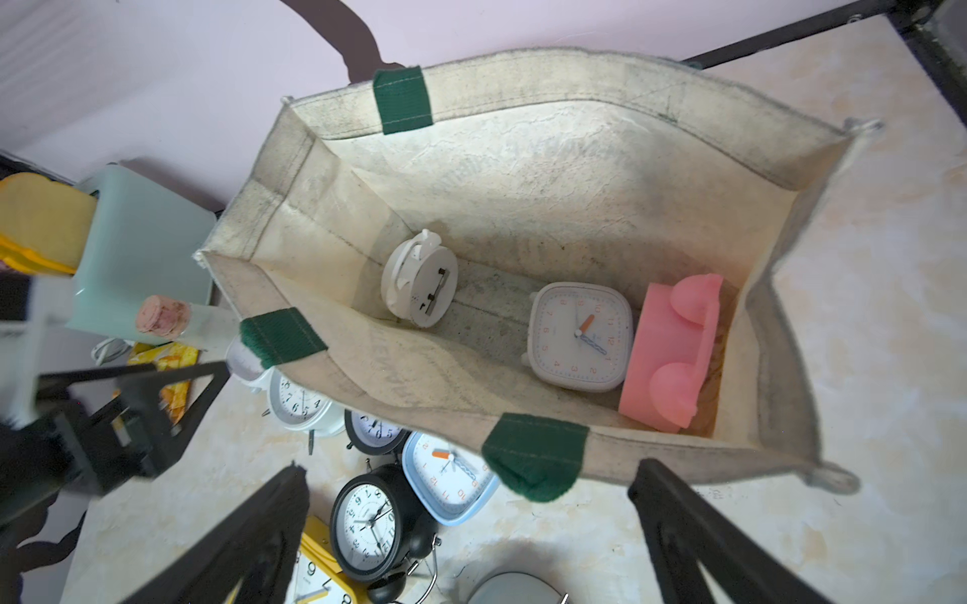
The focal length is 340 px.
How far forward is the white square clock at pixel (x=578, y=337), measured from the fingertips along where the gripper points? No need to be exact. Answer: The forward distance from the fingertips along the tool axis to the white square clock at pixel (x=578, y=337) is 20 centimetres.
Would the gripper still be short of the pink clock at pixel (x=673, y=355) after advancing 7 centimetres in the direction it points? (yes/no) Answer: yes
Is the white square clock at pixel (x=578, y=337) leftwards compared to the claw? (yes/no) Answer: no
What advance is still needed to bring the fingertips level with the white round clock at pixel (x=418, y=280)? No need to be exact. Answer: Along where the gripper points, the separation between its tips and the white round clock at pixel (x=418, y=280) is 26 centimetres.
